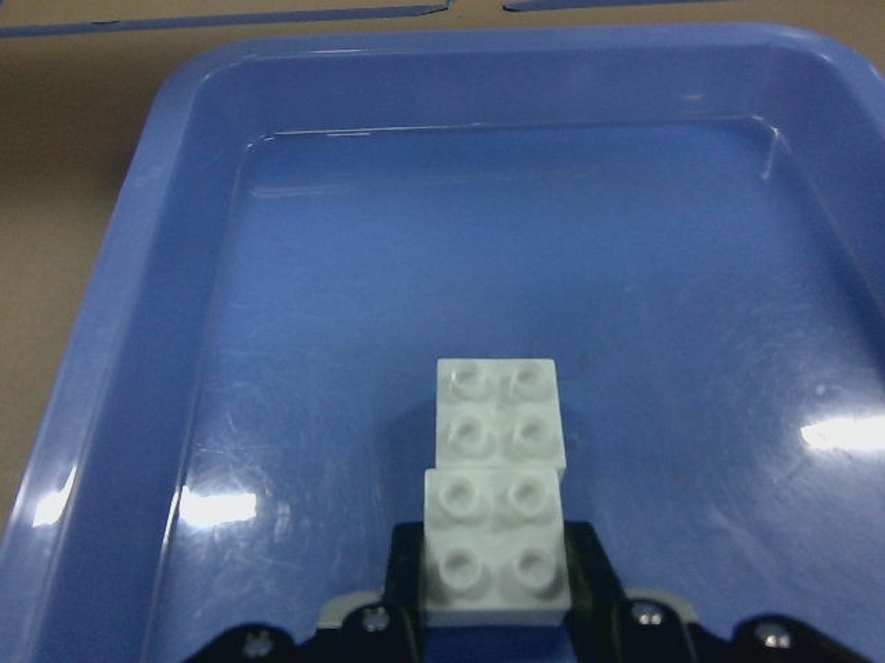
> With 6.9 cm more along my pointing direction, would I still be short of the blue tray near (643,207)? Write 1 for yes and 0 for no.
1
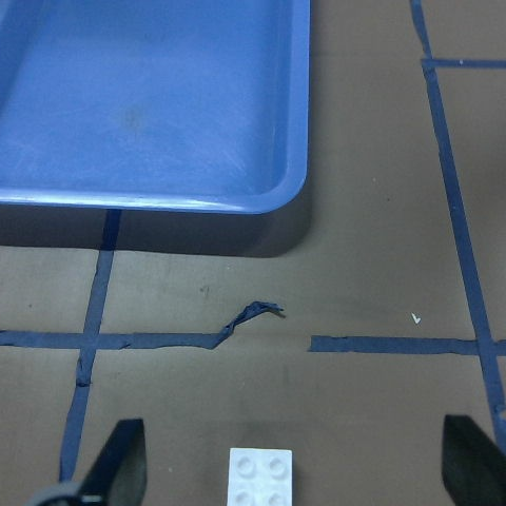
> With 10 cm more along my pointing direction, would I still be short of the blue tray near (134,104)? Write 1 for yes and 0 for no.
1
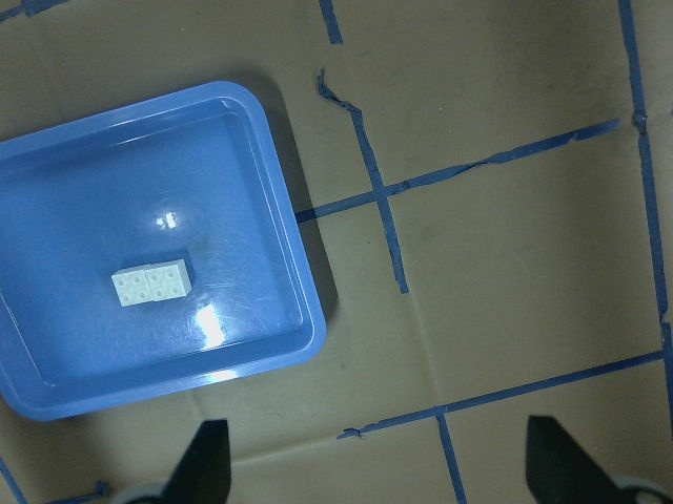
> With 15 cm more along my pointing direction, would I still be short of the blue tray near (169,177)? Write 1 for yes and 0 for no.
1
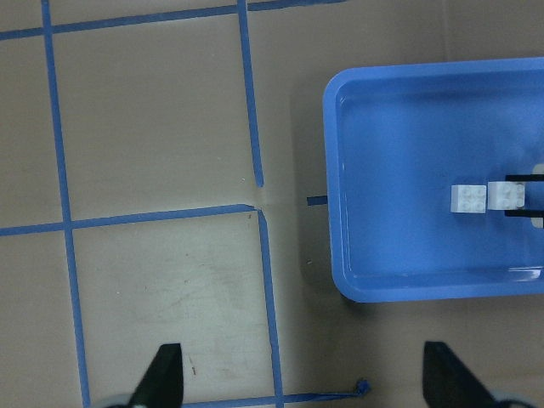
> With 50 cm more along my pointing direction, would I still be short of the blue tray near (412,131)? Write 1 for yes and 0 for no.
0
